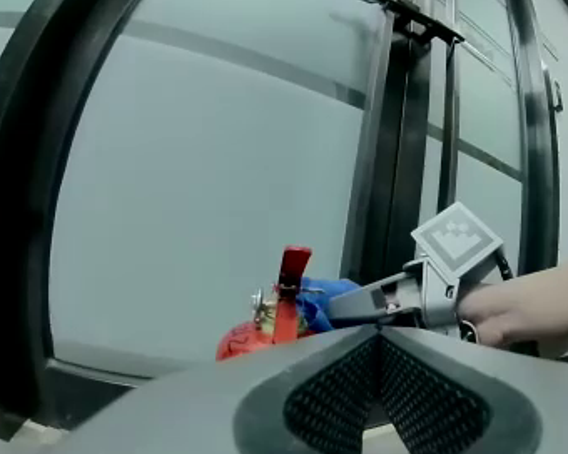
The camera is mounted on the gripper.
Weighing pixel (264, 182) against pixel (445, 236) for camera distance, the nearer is pixel (445, 236).
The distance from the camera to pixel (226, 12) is 0.499 m.
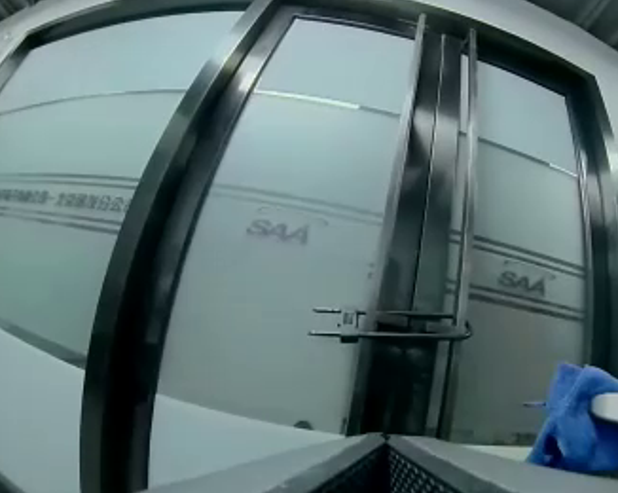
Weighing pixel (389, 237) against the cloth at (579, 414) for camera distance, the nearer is the cloth at (579, 414).
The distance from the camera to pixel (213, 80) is 1.017 m.
